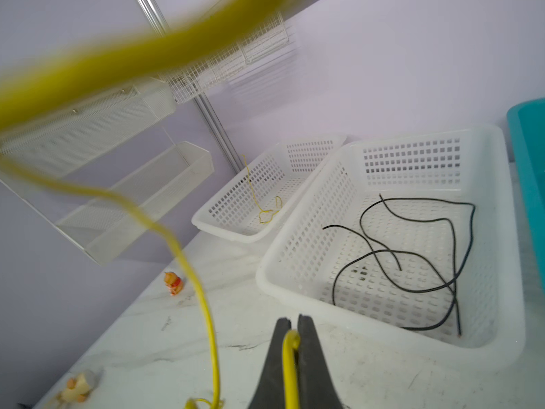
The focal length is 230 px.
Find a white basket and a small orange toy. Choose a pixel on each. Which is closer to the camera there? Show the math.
White basket: pixel (451, 165), depth ≈ 39.6 cm
Small orange toy: pixel (172, 280), depth ≈ 51.0 cm
Compare the depths: 39.6 < 51.0
Answer: white basket
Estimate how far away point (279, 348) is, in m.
0.073
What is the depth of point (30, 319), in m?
0.470
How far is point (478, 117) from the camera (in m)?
0.418
